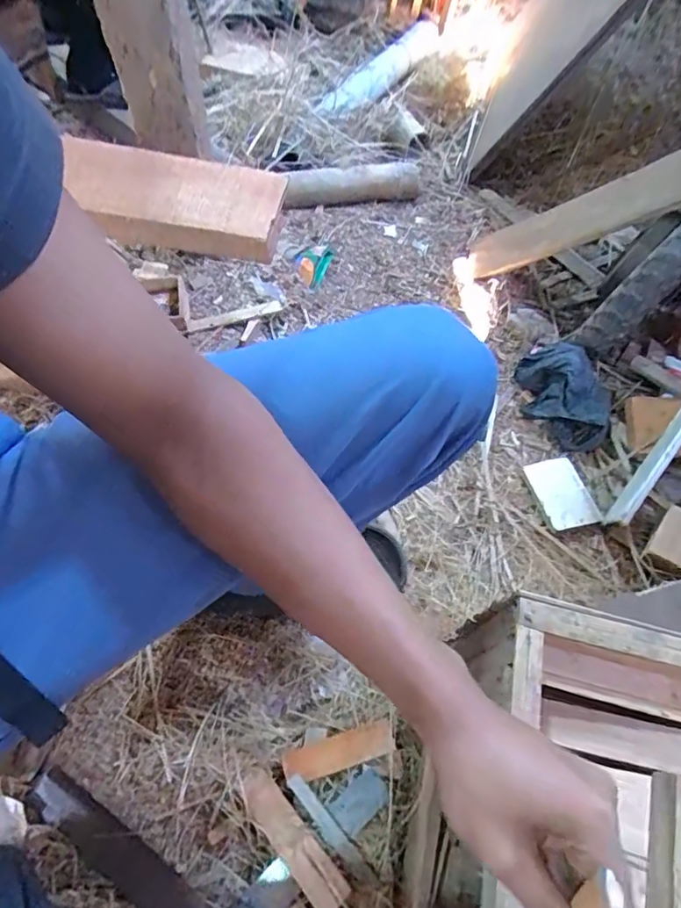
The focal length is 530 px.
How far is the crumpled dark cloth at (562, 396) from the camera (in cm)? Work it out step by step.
Endpoints: (562, 341), (562, 451)
Real span ≈ 19.2 cm
Span in pixels = 451 - 341 = 110 px
Distance from the camera = focal length · real span / span in pixels = 530 · 19.2 / 110 = 92.5 cm
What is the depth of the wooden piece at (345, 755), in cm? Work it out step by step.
Endpoints: (282, 770), (392, 733)
Real span ≈ 13.1 cm
Span in pixels = √((392 - 282)² + (770 - 733)²) = 116 px
Distance from the camera = focal length · real span / span in pixels = 530 · 13.1 / 116 = 59.9 cm
